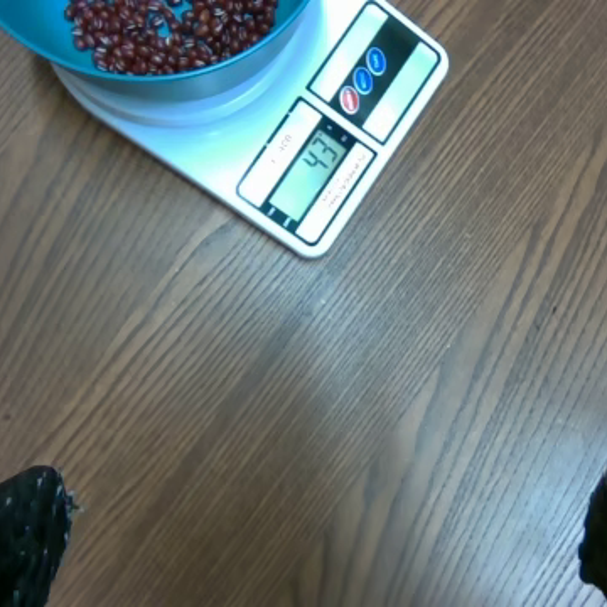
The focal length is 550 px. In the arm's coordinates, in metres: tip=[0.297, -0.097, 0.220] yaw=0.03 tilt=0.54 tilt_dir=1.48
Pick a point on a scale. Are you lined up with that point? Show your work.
Scale: at (284, 144)
Spot straight below the gripper: (306, 393)
Gap right in the picture ≈ -0.015 m
Gap up in the picture ≈ 0.142 m
Picture right, in the arm's axes = (cos(yaw), sin(yaw)) = (cos(0.03), sin(0.03)) = (1.000, 0.030)
Picture up, in the arm's axes = (-sin(yaw), cos(yaw)) = (-0.030, 1.000)
Move = gap right * picture right + gap up * picture up = -0.015 * (1.000, 0.030) + 0.142 * (-0.030, 1.000) = (-0.019, 0.142) m
Goal = tip + move = (0.297, -0.097) + (-0.019, 0.142) = (0.278, 0.045) m
Distance to move = sqrt((-0.019)^2 + 0.142^2) = 0.143 m
Lined up (within 0.02 m)? 0.143 >= 0.02, so no
